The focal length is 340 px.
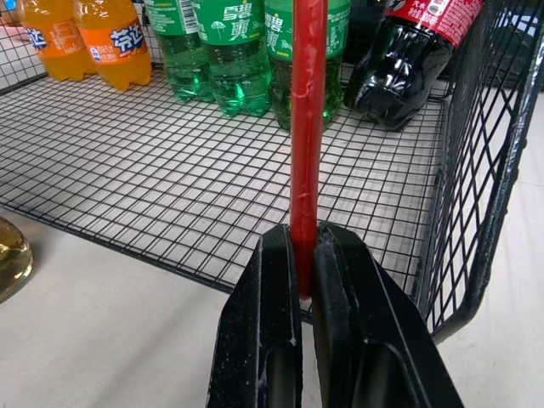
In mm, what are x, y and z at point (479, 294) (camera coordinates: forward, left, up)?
(74, -48, -21)

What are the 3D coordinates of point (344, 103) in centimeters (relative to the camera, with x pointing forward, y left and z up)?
(26.8, -6.2, 7.9)

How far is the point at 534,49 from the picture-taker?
7.7cm

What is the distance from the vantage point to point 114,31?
32.4 centimetres

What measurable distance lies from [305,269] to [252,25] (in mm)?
230

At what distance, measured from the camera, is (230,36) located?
25.7cm

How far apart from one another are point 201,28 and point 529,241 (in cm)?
26.6

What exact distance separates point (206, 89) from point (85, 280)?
8.38 inches

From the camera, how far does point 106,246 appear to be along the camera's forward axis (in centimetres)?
19.6

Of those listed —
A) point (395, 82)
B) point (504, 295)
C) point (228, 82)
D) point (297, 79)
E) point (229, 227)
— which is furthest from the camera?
point (228, 82)

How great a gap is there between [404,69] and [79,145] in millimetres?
268

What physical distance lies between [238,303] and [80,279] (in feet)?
0.50

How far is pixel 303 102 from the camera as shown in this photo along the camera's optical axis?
72 mm

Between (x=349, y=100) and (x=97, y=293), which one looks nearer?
(x=97, y=293)

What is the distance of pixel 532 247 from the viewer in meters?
0.18

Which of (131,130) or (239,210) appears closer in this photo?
(239,210)

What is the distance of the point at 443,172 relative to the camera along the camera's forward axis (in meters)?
0.22

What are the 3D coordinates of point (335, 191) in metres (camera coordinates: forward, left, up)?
(0.221, -0.045, 0.006)

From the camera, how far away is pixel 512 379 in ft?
0.43

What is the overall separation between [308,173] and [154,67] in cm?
38.3

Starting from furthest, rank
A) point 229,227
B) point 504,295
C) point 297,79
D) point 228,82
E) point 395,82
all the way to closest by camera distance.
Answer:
point 228,82 > point 395,82 > point 229,227 > point 504,295 > point 297,79

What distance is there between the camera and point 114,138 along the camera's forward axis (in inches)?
11.43

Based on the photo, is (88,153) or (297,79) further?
(88,153)
